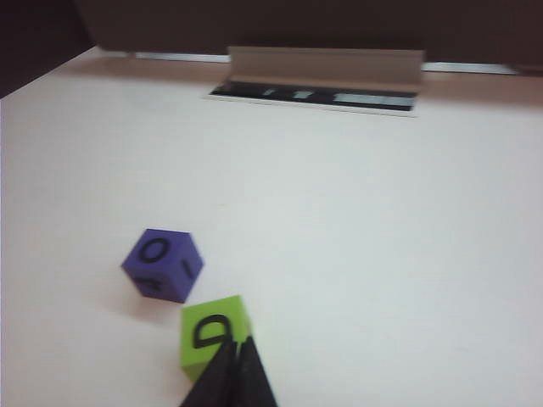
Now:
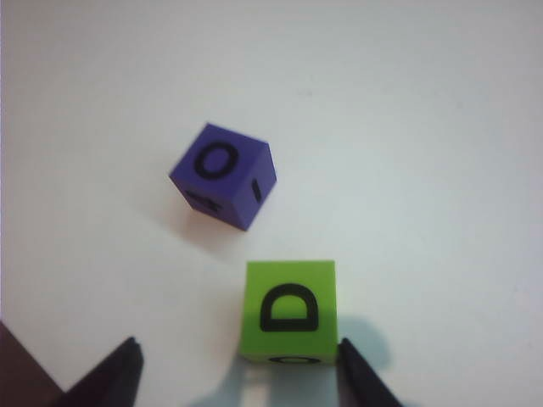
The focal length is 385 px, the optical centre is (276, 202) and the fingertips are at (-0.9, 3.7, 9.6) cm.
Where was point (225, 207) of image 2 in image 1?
[164, 281]
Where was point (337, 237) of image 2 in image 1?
[250, 293]
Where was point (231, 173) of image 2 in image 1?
[165, 255]
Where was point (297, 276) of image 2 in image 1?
[215, 309]
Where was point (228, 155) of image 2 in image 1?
[163, 244]
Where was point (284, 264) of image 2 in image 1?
[207, 304]
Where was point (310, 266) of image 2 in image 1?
[224, 301]
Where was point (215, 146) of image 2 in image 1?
[153, 241]
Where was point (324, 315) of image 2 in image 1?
[236, 328]
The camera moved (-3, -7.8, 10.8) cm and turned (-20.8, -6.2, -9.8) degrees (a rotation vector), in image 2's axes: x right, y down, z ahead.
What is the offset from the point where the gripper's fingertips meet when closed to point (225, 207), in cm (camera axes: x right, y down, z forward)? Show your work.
Match in image 1: (164, 281)
Lens distortion: small
Without the rotation = (164, 281) rotated by (20.8, 6.2, 9.8) degrees = (209, 124)
Shift in y = 124 - 207 = -83 px
Pixels from centre = 124 - 202 = -78 px
Depth = (focal length * move down - pixels from centre * move ahead) / shift = (385 * (-7.8) - (-78) * 10.8) / (-83) = (-3003 - (-842.4)) / (-83) = -2160.6 / (-83) = 26.0 cm
Right of the camera = (x - centre x) * depth / focal length = (225 - 276) * 26.0 / 385 = -3.4 cm
Down from the camera = (y - centre y) * depth / focal length = (207 - 202) * 26.0 / 385 = 0.3 cm
Offset = (right, down, depth) - fingertips = (-3.4, 0.3, 26.0) - (-0.9, 3.7, 9.6) = (-2.5, -3.4, 16.4) cm
Would the fingertips close on that exact spot? no
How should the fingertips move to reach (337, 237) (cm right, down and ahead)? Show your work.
Match in image 1: (250, 293)
Lens distortion: small
Without the rotation = (250, 293) rotated by (20.8, 6.2, 9.8) degrees = (289, 150)
Shift in y = 150 - 237 = -87 px
Pixels from centre = 150 - 202 = -52 px
Depth = (focal length * move down - pixels from centre * move ahead) / shift = (385 * (-7.8) - (-52) * 10.8) / (-87) = (-3003 - (-561.6)) / (-87) = -2441.4 / (-87) = 28.1 cm
Right of the camera = (x - centre x) * depth / focal length = (337 - 276) * 28.1 / 385 = 4.5 cm
Down from the camera = (y - centre y) * depth / focal length = (237 - 202) * 28.1 / 385 = 2.6 cm
Offset = (right, down, depth) - fingertips = (4.5, 2.6, 28.1) - (-0.9, 3.7, 9.6) = (5.4, -1.1, 18.5) cm
Would the fingertips close on that exact spot? no
